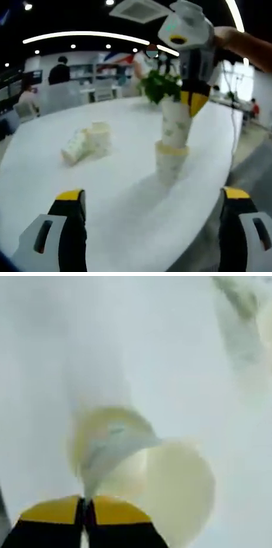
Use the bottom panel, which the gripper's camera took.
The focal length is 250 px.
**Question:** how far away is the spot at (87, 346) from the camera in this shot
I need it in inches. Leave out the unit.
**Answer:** 11.0

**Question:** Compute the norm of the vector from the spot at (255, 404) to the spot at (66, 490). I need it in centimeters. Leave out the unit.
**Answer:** 26.6

